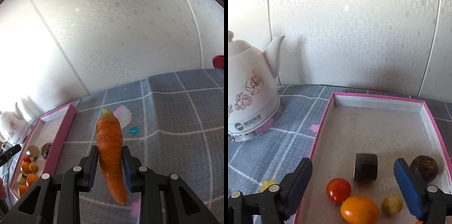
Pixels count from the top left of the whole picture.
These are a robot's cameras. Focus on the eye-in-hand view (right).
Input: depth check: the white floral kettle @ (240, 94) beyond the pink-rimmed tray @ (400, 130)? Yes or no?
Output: No
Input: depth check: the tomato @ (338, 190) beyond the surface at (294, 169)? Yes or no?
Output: No
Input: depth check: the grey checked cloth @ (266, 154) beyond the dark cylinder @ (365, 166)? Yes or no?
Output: Yes
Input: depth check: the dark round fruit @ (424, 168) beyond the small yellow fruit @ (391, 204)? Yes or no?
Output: Yes
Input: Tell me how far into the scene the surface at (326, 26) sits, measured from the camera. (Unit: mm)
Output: 273 millimetres
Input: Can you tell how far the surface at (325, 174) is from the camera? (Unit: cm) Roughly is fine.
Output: 18 centimetres
